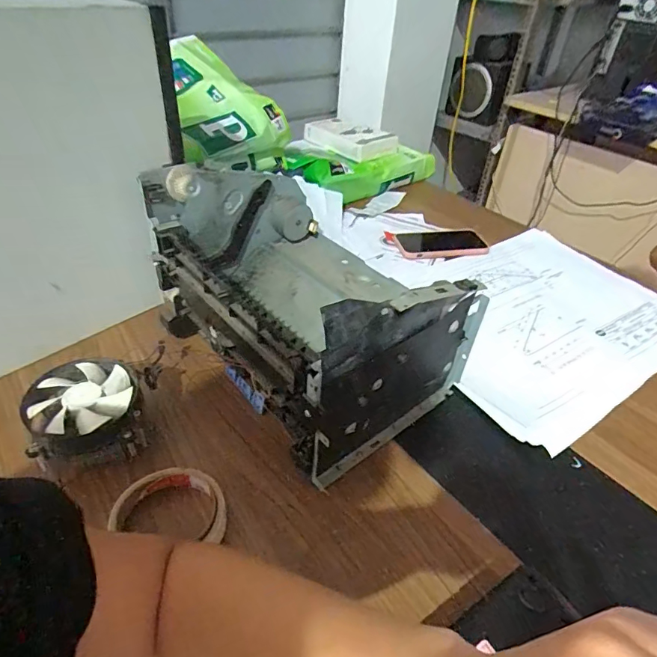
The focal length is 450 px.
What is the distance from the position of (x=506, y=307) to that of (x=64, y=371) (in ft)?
1.813

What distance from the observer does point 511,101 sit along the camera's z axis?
68.04 inches

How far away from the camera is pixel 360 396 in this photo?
0.377m

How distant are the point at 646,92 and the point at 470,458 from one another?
1675 millimetres

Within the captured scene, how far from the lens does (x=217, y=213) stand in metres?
0.525

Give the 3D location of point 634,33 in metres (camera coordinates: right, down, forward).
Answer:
(1.057, -1.018, 1.551)

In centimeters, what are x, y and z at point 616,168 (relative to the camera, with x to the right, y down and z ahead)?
(96.2, -53.4, 150.3)

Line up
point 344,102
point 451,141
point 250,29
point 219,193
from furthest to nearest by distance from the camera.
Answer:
point 451,141
point 344,102
point 250,29
point 219,193

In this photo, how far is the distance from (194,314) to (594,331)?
20.65 inches

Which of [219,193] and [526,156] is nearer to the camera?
[219,193]

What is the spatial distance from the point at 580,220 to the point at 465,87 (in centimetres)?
72.0

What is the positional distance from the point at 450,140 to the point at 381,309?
6.457 ft

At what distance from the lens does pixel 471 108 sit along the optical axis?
1.894m

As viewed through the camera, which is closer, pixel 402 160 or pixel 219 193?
pixel 219 193

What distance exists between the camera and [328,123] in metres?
0.988

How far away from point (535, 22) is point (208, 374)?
1.797 m

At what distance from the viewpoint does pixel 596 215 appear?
5.330ft

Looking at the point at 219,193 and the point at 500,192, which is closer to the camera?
the point at 219,193

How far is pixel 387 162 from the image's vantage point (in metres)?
0.928

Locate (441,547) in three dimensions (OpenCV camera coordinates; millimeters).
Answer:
(95, 183, 376)

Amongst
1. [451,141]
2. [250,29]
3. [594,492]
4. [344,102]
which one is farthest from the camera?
[451,141]

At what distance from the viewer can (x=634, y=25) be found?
5.011ft

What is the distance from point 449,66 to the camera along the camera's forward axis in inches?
72.64
